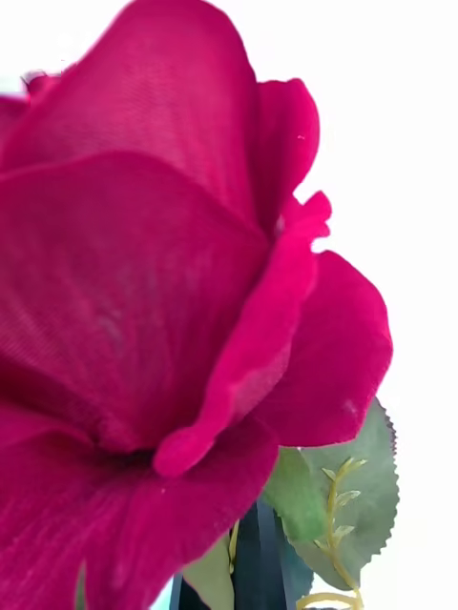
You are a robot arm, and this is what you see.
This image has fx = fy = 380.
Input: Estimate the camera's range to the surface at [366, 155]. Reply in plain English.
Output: In this image, the depth of the surface at [366, 155] is roughly 0.181 metres.
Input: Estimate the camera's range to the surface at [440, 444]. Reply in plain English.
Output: In this image, the depth of the surface at [440, 444] is roughly 0.165 metres.
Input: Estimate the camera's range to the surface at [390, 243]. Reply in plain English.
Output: In this image, the depth of the surface at [390, 243] is roughly 0.176 metres.
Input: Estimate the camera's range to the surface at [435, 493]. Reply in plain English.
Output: In this image, the depth of the surface at [435, 493] is roughly 0.165 metres.
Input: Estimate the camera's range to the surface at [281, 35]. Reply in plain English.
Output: In this image, the depth of the surface at [281, 35] is roughly 0.199 metres.
